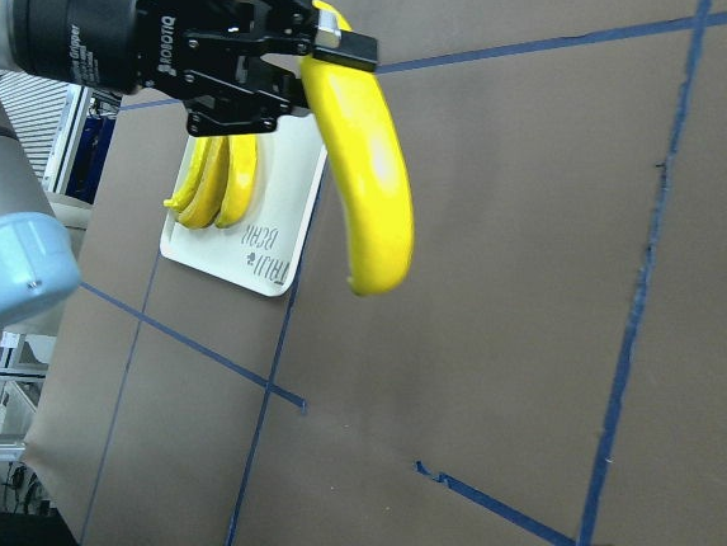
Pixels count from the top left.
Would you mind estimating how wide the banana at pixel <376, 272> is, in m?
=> It's about 0.042 m across.
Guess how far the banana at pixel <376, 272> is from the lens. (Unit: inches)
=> 14.2 in or so.
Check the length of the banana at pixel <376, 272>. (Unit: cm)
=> 13.8 cm end to end.
